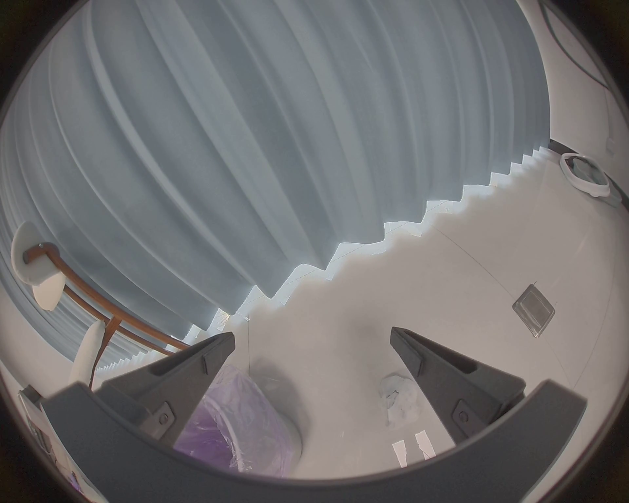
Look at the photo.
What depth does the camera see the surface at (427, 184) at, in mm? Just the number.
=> 532
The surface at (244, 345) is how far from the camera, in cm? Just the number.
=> 55
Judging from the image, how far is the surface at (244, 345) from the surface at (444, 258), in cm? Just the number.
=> 75
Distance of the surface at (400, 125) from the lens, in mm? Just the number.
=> 365
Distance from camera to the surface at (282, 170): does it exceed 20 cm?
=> yes
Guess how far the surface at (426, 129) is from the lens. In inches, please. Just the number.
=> 15
